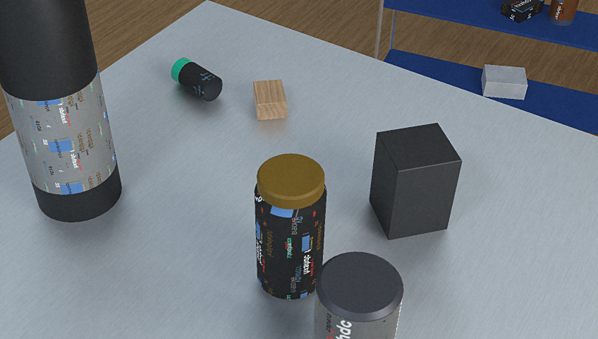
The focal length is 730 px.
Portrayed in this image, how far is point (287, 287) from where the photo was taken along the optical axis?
66.2cm

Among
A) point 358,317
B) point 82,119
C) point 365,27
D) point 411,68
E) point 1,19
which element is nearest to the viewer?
point 358,317

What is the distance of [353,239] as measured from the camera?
73.9 cm

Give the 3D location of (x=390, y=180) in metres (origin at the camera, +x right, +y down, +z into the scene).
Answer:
(0.088, 0.010, 0.700)

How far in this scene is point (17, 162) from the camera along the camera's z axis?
81.6cm

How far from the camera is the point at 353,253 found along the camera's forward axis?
564 mm

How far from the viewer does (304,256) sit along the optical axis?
0.638m

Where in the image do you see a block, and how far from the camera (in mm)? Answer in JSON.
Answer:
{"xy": [269, 99], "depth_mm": 869}

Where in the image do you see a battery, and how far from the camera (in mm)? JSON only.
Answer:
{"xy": [197, 79], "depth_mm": 890}

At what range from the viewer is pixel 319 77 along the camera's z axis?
94.7 cm

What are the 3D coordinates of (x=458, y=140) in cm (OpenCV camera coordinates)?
(18.7, -3.4, 85.8)

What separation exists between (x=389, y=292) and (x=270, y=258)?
0.463 ft

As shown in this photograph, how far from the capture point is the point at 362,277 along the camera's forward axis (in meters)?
0.546

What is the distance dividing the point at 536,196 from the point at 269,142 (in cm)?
30.3

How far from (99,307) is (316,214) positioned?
22.5cm

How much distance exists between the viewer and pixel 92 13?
276.3cm

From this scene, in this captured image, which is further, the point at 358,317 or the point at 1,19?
the point at 1,19

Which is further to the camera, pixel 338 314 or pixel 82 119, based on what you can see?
pixel 82 119

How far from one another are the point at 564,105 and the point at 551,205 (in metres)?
1.298

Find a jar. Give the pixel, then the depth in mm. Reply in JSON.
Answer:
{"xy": [290, 224], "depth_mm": 607}

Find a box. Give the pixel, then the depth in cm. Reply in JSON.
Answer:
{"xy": [413, 180], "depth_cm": 68.8}
